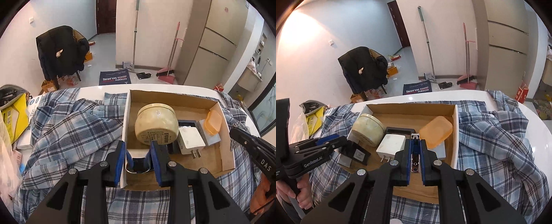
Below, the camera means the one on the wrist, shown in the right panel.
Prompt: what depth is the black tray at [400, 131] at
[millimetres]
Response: Approx. 225 millimetres.

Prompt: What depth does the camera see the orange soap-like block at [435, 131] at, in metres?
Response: Approx. 0.179 metres.

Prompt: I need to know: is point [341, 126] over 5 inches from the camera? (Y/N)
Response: Y.

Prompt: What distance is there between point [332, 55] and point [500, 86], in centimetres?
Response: Approx. 253.4 centimetres.

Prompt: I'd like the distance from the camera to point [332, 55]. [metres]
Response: Approx. 1.204 metres.

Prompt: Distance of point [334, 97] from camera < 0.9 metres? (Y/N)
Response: N.

